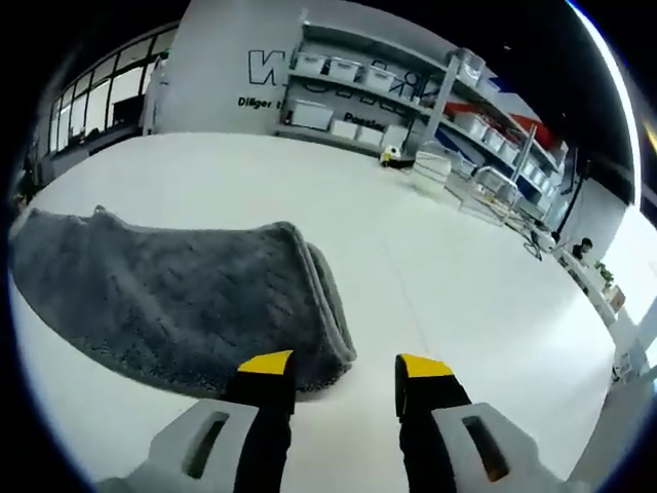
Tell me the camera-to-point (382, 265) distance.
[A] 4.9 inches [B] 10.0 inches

B

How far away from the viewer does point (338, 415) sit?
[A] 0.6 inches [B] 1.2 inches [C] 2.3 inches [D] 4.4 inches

D

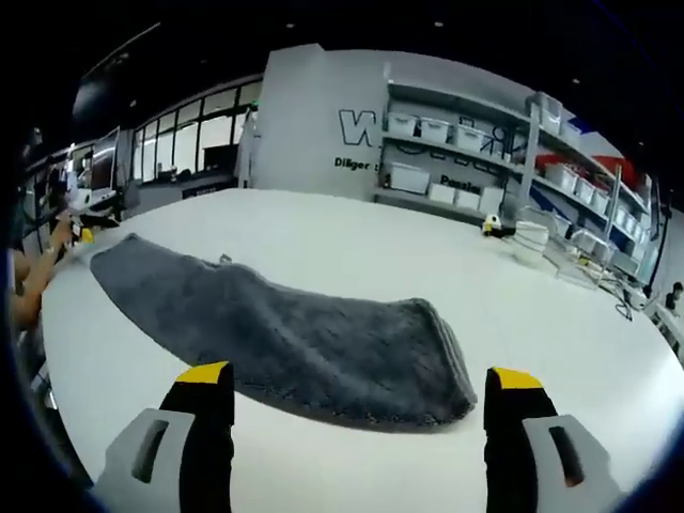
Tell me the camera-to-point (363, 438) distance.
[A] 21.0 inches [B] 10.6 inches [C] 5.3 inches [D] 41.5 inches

C

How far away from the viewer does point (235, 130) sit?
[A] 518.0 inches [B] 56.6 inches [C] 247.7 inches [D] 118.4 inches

D

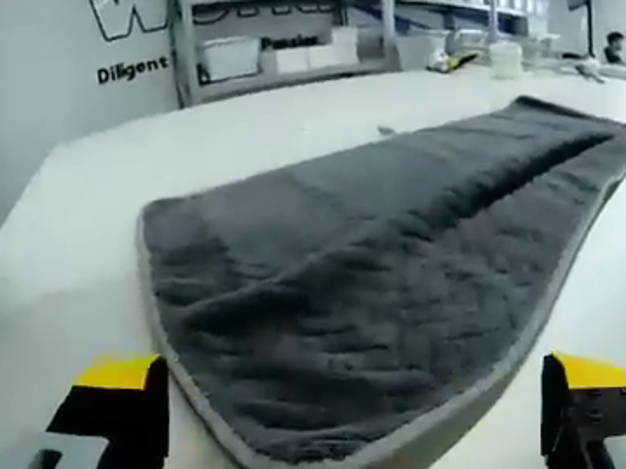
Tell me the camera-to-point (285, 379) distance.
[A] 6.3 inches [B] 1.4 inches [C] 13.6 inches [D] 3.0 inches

A

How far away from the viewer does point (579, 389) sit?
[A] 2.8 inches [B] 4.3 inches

A

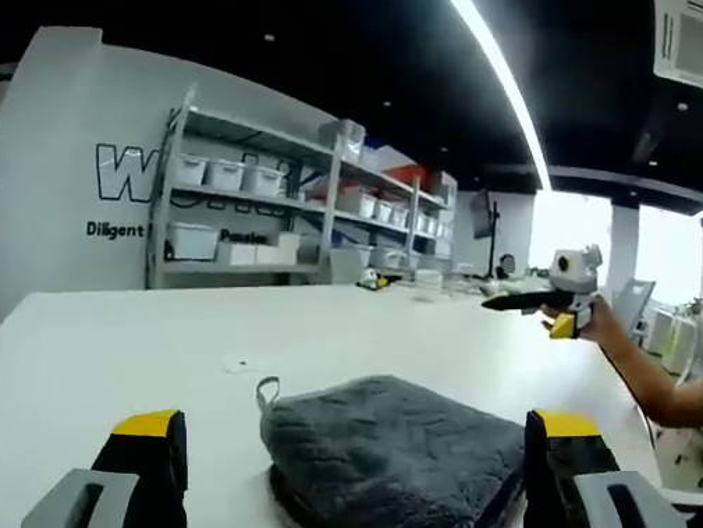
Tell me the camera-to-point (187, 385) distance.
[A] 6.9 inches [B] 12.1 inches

B

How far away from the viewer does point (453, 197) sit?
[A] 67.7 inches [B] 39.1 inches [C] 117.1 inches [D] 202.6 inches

D

